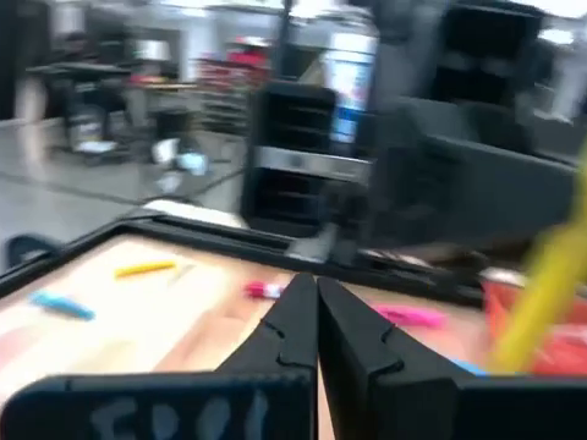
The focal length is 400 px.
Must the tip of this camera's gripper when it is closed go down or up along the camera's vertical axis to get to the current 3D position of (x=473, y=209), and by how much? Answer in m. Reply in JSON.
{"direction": "up", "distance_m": 0.023}

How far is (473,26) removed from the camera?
17.3 centimetres

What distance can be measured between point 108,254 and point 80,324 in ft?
0.533

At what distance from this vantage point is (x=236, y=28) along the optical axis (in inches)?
175.48

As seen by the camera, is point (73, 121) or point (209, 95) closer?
point (73, 121)

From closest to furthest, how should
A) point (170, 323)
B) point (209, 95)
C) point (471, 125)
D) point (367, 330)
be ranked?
point (367, 330) < point (471, 125) < point (170, 323) < point (209, 95)

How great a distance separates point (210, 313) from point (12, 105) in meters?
4.599

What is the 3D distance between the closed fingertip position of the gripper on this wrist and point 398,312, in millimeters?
390

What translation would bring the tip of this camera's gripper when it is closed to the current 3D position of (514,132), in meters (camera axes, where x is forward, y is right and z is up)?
(0.050, 0.081, 0.055)

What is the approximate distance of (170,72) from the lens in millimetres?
4246

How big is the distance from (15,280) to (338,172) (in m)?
0.441

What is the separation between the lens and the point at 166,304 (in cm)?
45.5

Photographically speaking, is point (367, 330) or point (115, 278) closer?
point (367, 330)

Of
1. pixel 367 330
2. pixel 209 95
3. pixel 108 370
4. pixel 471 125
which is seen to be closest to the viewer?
pixel 367 330

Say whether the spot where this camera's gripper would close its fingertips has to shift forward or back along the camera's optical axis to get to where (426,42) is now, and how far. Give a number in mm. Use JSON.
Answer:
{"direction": "forward", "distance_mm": 75}

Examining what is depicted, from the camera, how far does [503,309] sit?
441mm

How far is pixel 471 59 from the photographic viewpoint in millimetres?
178

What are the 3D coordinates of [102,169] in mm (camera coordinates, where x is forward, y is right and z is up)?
(3658, -1797, 476)

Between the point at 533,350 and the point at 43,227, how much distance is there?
9.058 ft

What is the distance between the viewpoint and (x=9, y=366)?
337mm

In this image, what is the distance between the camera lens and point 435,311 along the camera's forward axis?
512mm

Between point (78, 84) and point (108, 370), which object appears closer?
point (108, 370)

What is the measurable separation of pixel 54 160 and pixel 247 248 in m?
3.897

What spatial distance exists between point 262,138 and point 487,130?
0.092 metres

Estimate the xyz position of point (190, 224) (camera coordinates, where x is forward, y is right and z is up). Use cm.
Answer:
(65.1, -17.1, -0.7)

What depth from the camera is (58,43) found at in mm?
3726

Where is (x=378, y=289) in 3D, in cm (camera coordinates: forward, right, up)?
(54.8, 11.6, -9.5)
